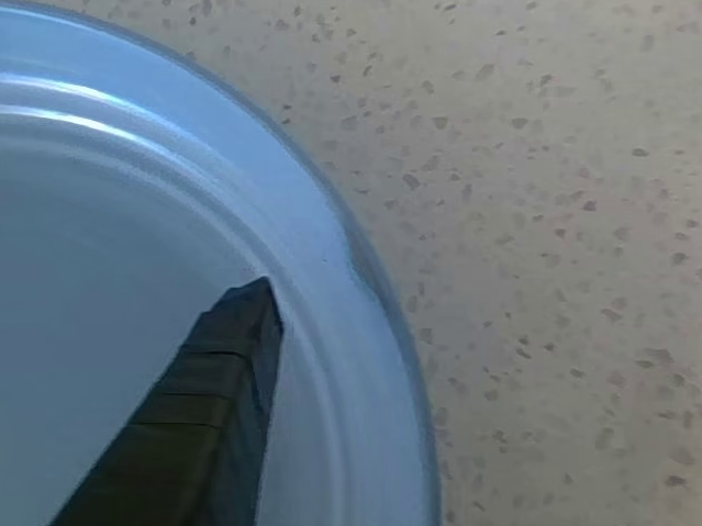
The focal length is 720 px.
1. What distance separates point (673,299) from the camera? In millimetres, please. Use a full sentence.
Looking through the camera, point (673,299) is about 142 mm away.
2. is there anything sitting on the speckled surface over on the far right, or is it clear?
it's clear, with nothing sitting on that part.
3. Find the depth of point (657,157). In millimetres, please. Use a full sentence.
Measured from the camera, point (657,157) is 152 mm away.
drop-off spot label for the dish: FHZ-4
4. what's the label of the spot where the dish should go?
FHZ-4
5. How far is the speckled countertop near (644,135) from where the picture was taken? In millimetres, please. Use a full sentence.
In this image, the depth of the speckled countertop near (644,135) is roughly 153 mm.
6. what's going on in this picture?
a dark ridged gripper finger reaches over a round, light blue plate-like dish on a pale speckled surface.
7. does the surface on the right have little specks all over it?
yes, it's dotted with small darker specks.
